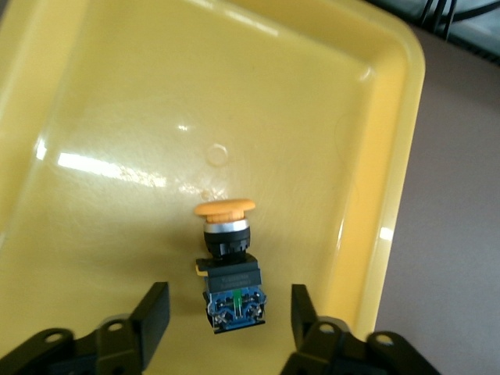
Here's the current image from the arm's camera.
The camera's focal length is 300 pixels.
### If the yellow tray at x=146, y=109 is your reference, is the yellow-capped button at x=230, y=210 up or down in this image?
Down

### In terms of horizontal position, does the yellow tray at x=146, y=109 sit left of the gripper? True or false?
True

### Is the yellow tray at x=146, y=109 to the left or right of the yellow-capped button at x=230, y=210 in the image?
Left

